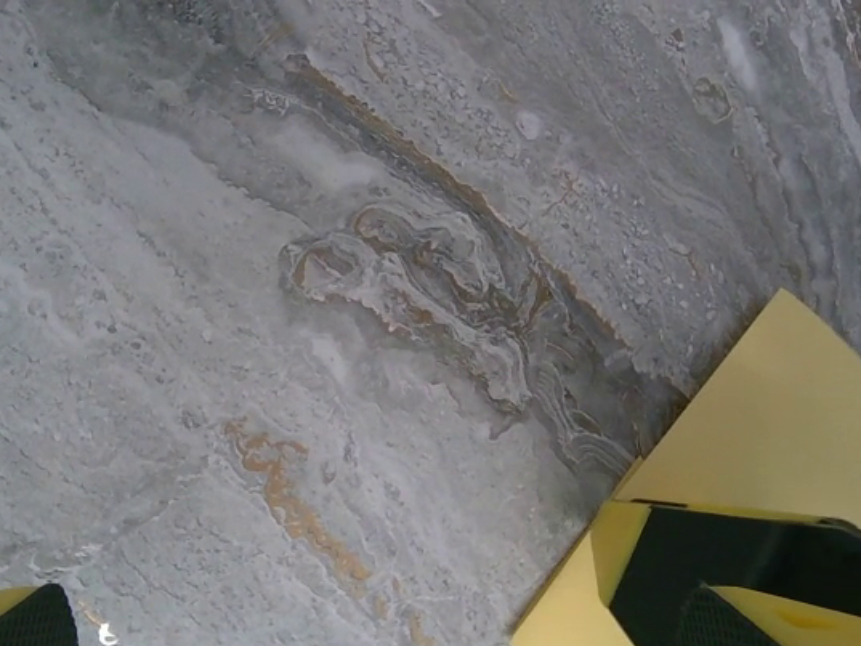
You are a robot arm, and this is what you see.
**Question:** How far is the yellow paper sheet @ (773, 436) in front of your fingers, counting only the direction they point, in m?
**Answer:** Still 0.171 m.

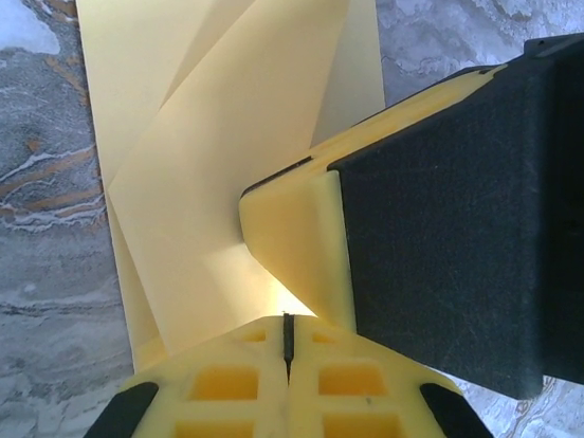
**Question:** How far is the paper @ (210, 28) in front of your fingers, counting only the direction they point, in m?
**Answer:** Still 0.042 m.

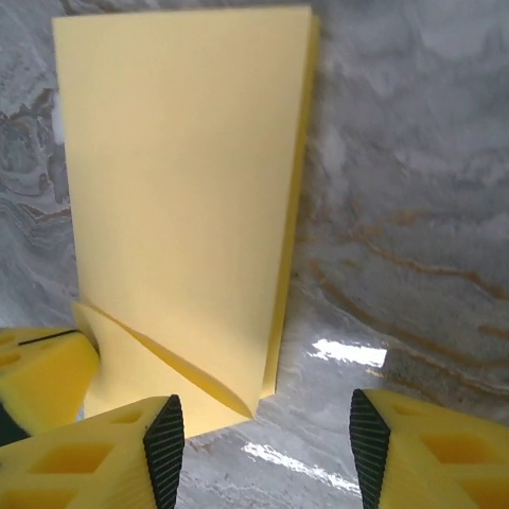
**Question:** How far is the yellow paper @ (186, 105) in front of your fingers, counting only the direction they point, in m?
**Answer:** Still 0.045 m.

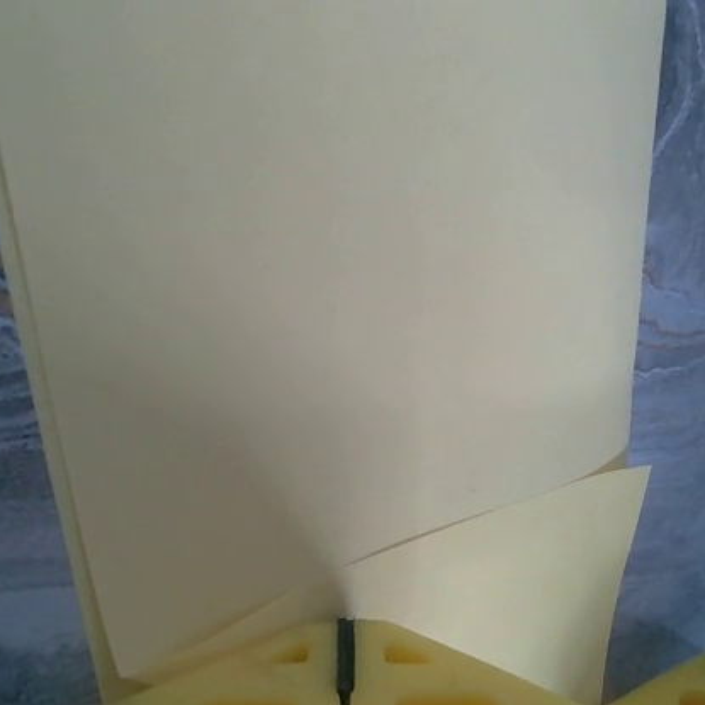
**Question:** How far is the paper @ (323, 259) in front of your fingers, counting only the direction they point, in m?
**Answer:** Still 0.009 m.

